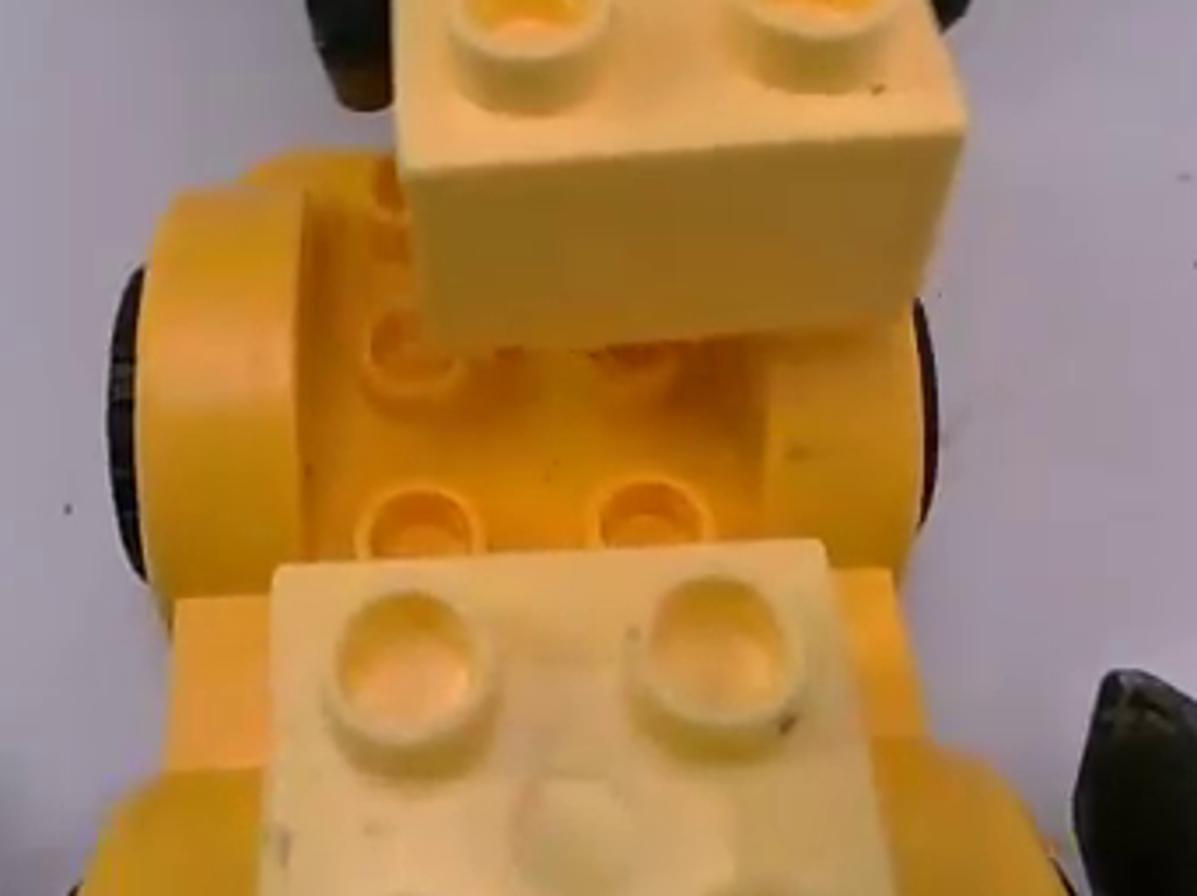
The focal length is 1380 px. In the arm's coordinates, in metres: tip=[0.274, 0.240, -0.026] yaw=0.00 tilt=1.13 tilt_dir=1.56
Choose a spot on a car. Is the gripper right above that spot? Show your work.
Car: pixel (225, 418)
Where the gripper would land: (504, 761)
Error right in the image: about -0.020 m
Error up in the image: about 0.019 m
Image right, in the arm's axes = (cos(yaw), sin(yaw)) = (cos(0.00), sin(0.00)) = (1.000, 0.000)
Image up, in the arm's axes = (-sin(yaw), cos(yaw)) = (0.000, 1.000)
Move = error right * image right + error up * image up = -0.020 * (1.000, 0.000) + 0.019 * (0.000, 1.000) = (-0.020, 0.019) m
Target = tip + move = (0.274, 0.240) + (-0.020, 0.019) = (0.254, 0.259) m
Distance to move = sqrt((-0.020)^2 + 0.019^2) = 0.028 m
Lined up (within 0.02 m)? 0.028 >= 0.02, so no
